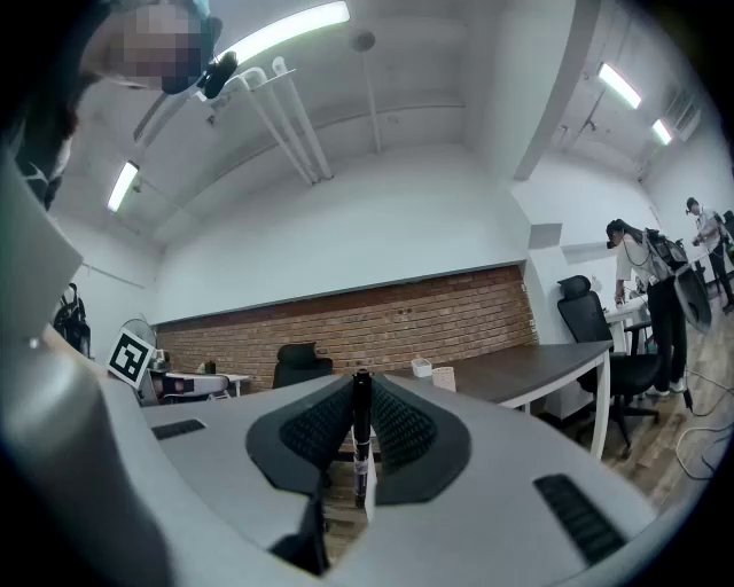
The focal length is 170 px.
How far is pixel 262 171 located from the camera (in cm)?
182.5

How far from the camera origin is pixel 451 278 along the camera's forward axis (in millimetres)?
1368

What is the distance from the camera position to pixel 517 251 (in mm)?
1187

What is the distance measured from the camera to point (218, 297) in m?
1.612

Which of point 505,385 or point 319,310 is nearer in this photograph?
point 505,385

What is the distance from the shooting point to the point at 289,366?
1258mm

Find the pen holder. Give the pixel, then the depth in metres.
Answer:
(444,380), 0.571 metres

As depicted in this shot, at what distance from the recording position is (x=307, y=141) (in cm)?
146.1

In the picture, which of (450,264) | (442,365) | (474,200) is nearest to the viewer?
(442,365)

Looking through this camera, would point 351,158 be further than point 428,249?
Yes

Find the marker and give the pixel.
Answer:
(361, 441)

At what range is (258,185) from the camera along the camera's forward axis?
1.995 meters

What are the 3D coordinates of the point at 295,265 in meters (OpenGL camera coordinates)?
(-0.665, 0.233, -1.517)

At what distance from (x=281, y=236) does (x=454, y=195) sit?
178.2 centimetres

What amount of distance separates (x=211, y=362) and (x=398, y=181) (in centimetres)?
271.6

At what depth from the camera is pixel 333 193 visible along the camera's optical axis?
1710 mm

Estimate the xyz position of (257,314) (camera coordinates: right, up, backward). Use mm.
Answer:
(-1128, -246, -1594)

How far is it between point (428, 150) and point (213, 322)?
10.933 ft

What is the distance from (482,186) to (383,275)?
141.5 cm

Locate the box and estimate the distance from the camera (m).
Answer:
[421, 368], 0.941 m
